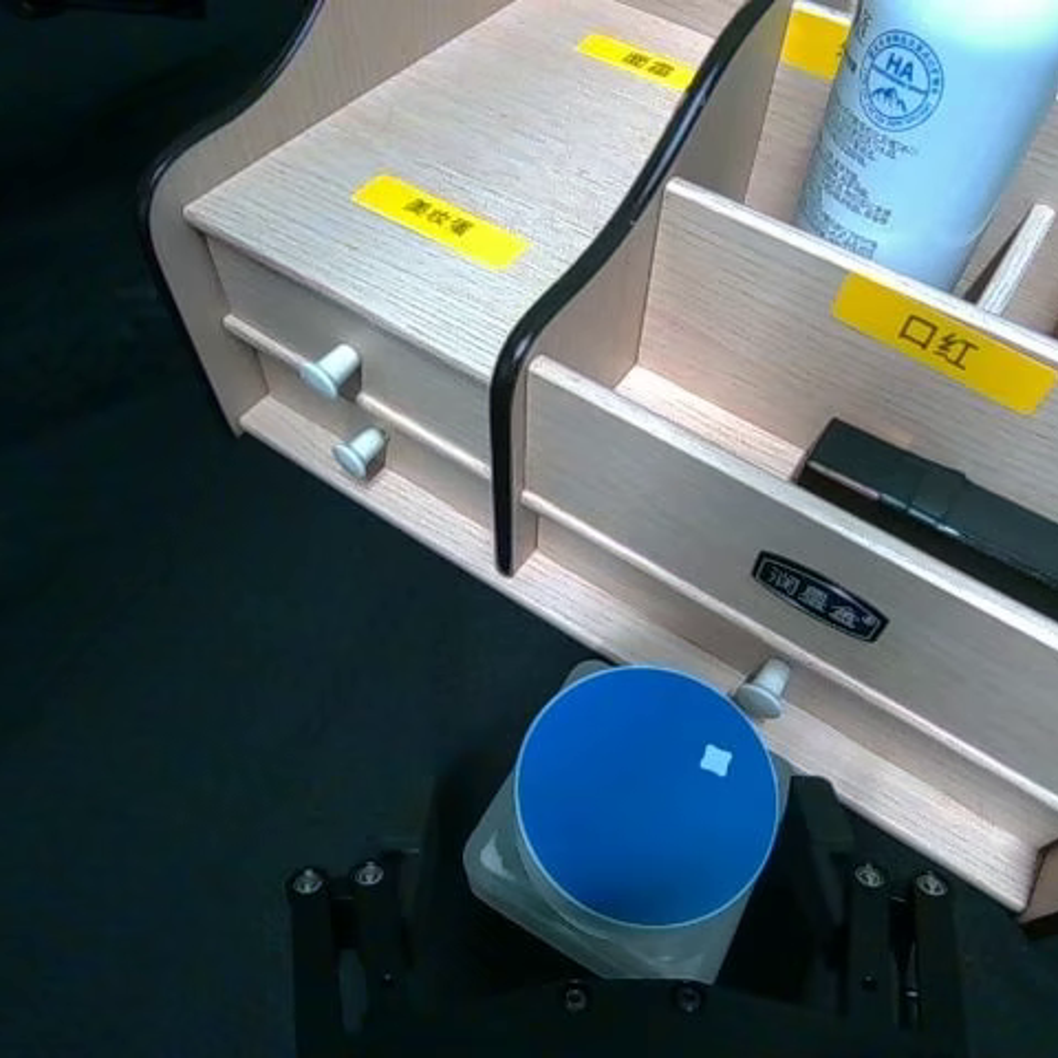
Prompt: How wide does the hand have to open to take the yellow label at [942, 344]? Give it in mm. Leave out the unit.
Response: 12

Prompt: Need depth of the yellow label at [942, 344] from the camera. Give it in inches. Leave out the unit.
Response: 7.6

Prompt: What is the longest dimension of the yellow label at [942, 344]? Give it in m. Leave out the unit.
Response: 0.051

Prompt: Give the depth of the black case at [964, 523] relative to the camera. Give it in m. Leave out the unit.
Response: 0.204

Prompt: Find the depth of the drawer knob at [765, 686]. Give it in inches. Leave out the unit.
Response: 8.7

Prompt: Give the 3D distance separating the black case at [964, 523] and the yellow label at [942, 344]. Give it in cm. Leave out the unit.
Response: 4.3

